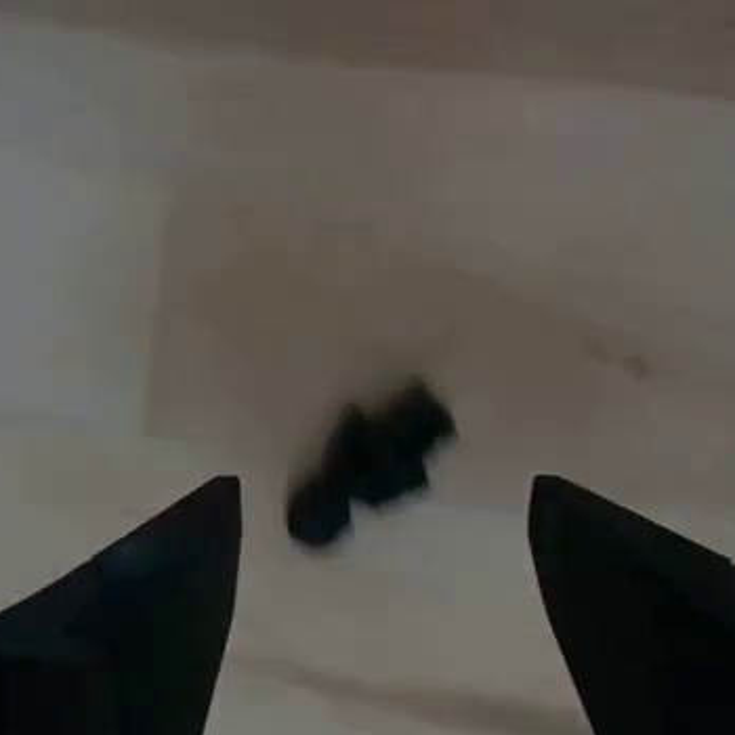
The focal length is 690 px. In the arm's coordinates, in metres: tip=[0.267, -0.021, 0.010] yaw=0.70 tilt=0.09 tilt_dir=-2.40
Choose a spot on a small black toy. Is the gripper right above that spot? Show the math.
Small black toy: pixel (385, 442)
Going straight down, the gripper lands at: (386, 450)
Offset right in the picture ≈ -0.001 m
Offset up in the picture ≈ 0.002 m
Picture right, in the arm's axes = (cos(yaw), sin(yaw)) = (cos(0.70), sin(0.70)) = (0.765, 0.644)
Picture up, in the arm's axes = (-sin(yaw), cos(yaw)) = (-0.644, 0.765)
Move = offset right × picture right + offset up × picture up = -0.001 × (0.765, 0.644) + 0.002 × (-0.644, 0.765) = (-0.002, 0.001) m
Target = tip + move = (0.267, -0.021) + (-0.002, 0.001) = (0.265, -0.020) m
Length of the move = √((-0.002)² + 0.001²) = 0.002 m
Lined up (within 0.02 m)? 0.002 < 0.02, so yes
